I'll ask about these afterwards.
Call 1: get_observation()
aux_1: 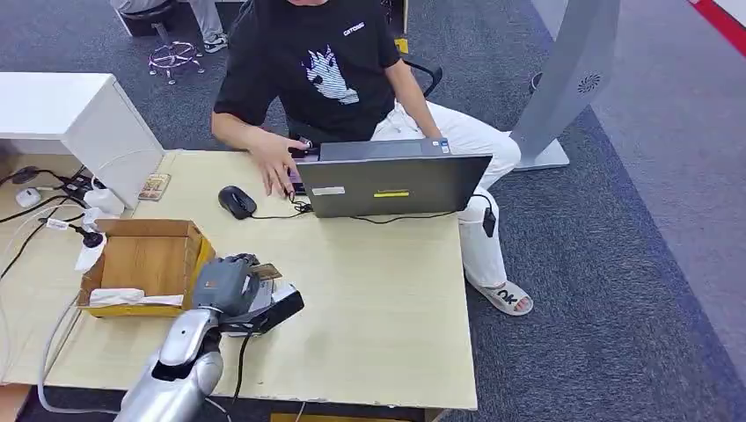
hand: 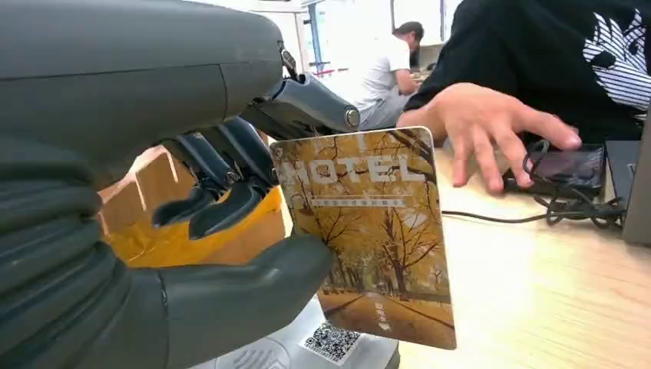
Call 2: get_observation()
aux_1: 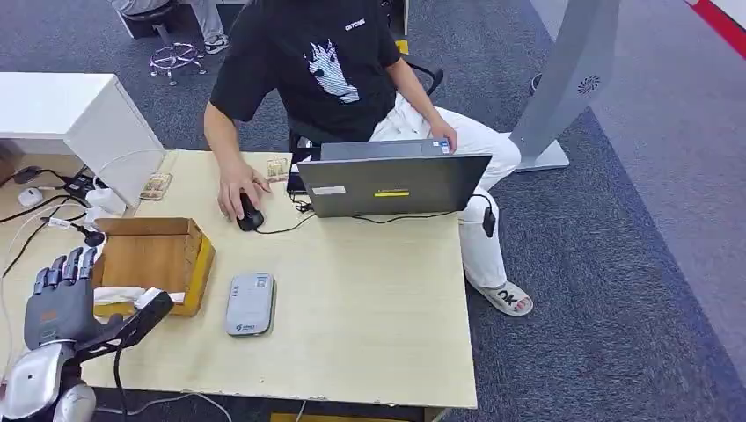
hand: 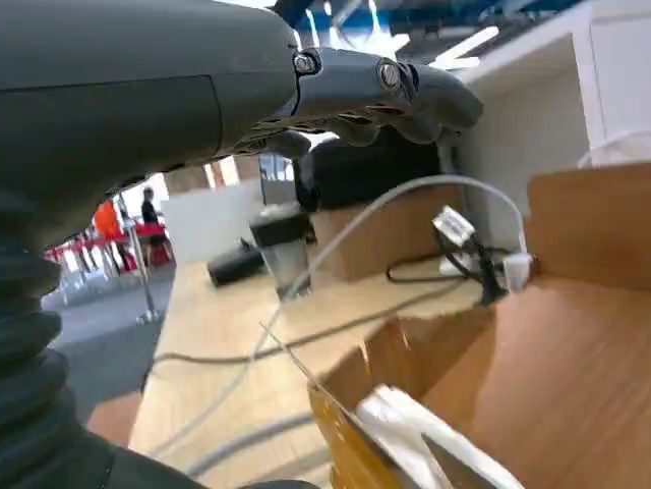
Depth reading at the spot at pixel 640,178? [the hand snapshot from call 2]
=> 0.17m
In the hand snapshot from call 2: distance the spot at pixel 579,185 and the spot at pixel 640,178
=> 0.03m
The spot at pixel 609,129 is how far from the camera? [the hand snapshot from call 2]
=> 0.30m
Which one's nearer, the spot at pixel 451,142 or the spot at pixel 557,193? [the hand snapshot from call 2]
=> the spot at pixel 557,193
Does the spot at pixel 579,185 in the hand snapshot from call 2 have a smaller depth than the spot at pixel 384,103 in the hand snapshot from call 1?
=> yes
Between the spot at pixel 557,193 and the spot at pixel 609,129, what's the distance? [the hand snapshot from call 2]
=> 0.14m
